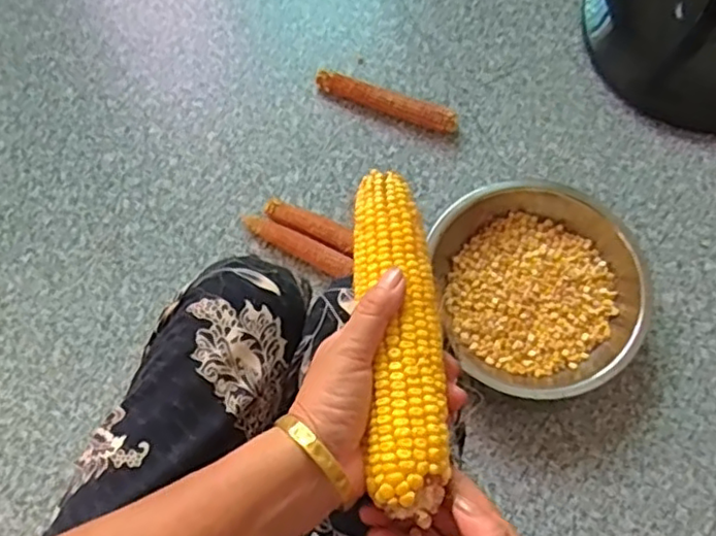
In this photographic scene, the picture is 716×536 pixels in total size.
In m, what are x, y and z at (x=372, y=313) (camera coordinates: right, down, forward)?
(0.008, 0.025, 0.358)

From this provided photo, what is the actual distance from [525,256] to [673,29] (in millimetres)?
556

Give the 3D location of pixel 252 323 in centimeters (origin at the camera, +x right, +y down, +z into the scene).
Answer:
(-7.2, 3.7, 45.0)

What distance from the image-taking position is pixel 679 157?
0.969m

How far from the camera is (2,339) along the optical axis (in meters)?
0.891

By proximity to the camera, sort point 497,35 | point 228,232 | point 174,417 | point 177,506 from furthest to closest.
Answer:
point 497,35 > point 228,232 > point 174,417 > point 177,506

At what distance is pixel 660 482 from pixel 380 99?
639 millimetres

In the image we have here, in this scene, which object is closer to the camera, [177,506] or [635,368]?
[177,506]

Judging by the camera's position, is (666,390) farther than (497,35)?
No

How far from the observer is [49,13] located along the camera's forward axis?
3.583ft

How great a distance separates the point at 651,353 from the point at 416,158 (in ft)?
1.373

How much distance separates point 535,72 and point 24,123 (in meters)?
0.789

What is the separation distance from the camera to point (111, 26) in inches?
42.64

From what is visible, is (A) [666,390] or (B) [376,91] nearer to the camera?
(A) [666,390]

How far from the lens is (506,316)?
86.5cm

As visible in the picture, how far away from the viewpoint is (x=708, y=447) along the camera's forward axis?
2.715ft

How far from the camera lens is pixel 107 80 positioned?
3.422 ft

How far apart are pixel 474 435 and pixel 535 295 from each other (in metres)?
0.198

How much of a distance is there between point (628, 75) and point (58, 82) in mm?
972

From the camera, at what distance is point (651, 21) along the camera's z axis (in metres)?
1.153

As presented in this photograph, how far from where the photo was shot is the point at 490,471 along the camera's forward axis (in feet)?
2.711

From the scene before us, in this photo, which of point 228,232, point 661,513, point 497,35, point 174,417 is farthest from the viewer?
point 497,35

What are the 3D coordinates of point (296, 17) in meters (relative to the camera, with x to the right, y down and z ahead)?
(-0.100, -0.410, 1.083)
